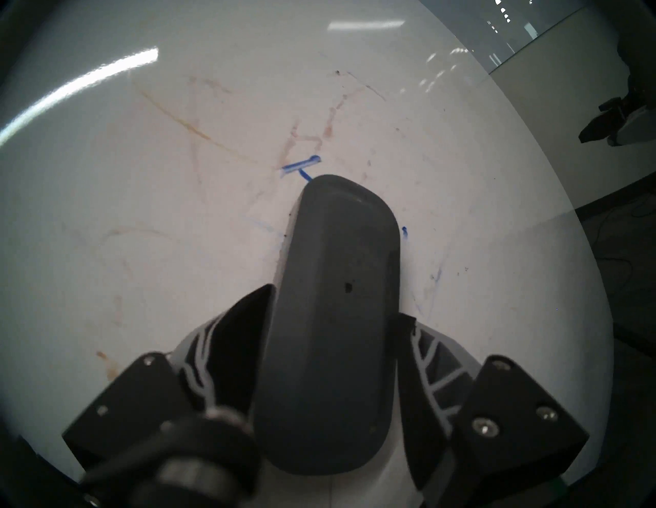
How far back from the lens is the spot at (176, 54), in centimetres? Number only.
11.9
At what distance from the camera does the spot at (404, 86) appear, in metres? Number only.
0.223
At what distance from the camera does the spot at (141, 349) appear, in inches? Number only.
3.2
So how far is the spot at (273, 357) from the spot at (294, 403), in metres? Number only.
0.017
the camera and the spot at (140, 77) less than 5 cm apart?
No.
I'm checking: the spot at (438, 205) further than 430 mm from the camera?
No.
